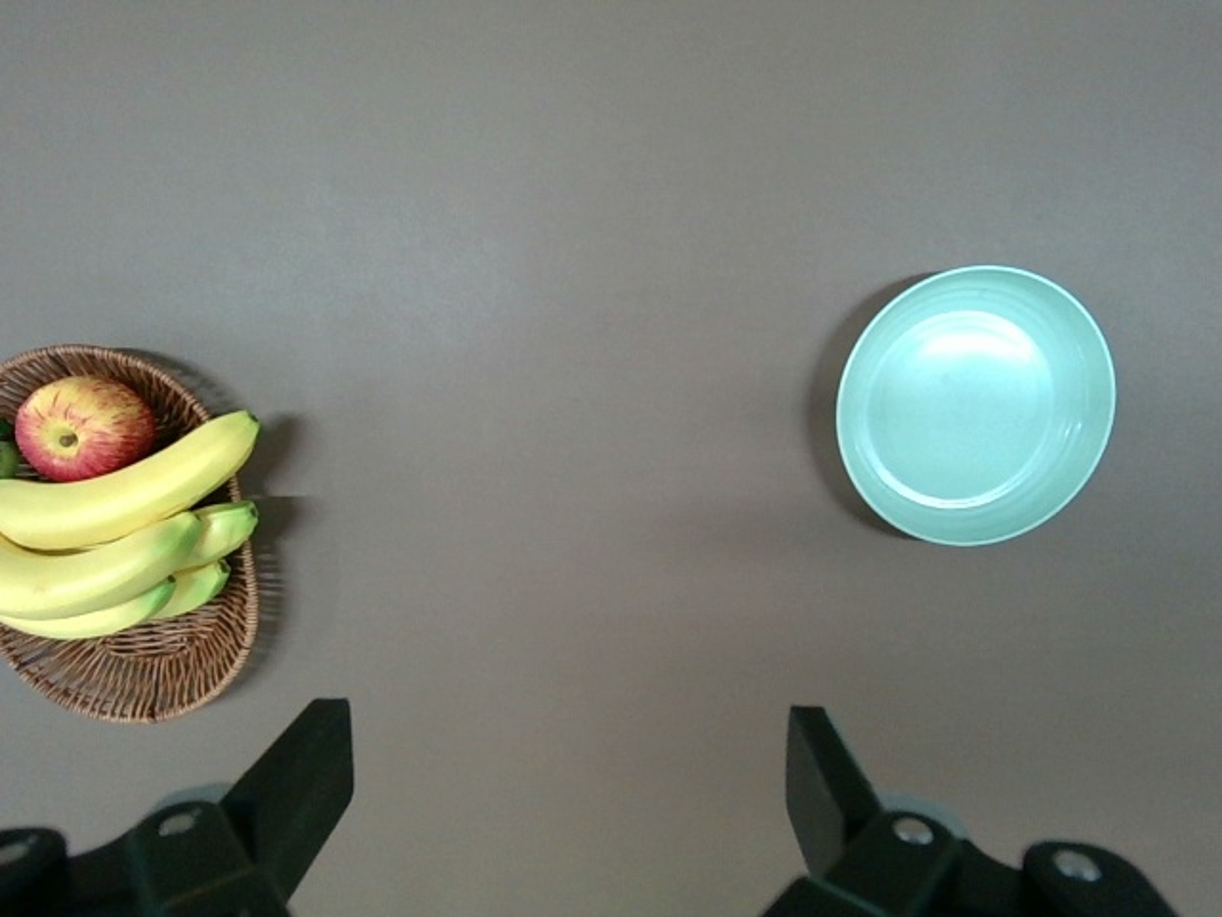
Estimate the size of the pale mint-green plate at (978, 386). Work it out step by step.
Physical span ~ 19.8 cm
Edges: (975, 266), (975, 543)
Span in pixels = 543 - 266 = 277 px
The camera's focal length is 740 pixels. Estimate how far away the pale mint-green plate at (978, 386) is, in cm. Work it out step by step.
Depth = focal length * physical span / span in pixels = 740 * 19.8 / 277 = 52.9 cm
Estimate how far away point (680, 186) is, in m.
0.52
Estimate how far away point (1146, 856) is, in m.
0.61
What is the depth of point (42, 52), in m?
0.50
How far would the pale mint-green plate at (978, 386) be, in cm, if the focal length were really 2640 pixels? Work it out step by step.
Depth = focal length * physical span / span in pixels = 2640 * 19.8 / 277 = 188.7 cm
